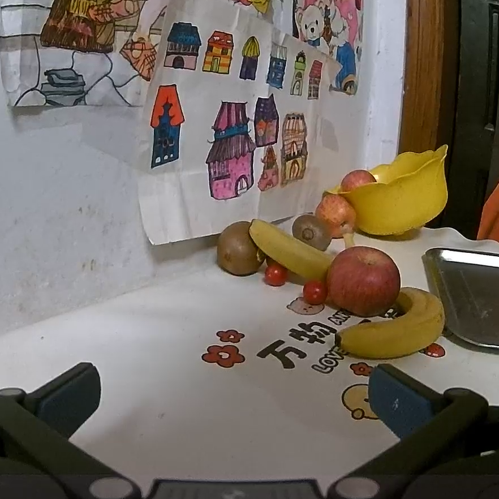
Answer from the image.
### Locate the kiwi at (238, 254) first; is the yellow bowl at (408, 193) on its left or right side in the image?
right

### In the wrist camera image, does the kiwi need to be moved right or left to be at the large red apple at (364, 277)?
right

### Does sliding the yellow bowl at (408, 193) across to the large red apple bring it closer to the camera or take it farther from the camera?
closer

